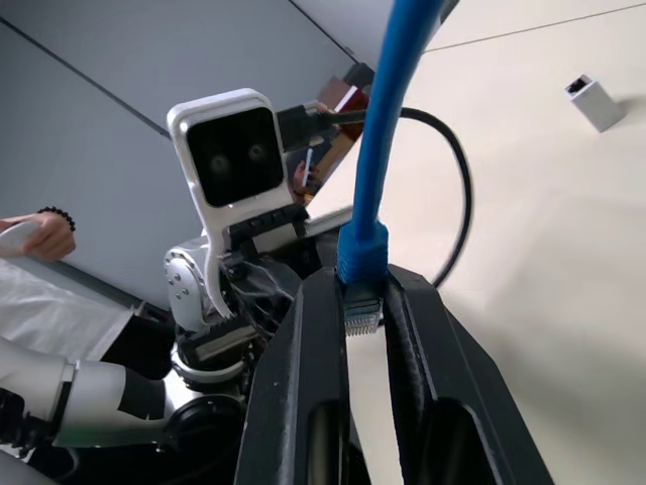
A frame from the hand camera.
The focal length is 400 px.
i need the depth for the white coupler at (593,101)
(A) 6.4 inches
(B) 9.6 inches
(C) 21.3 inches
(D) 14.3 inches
B
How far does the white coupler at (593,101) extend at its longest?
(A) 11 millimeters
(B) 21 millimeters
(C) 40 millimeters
C
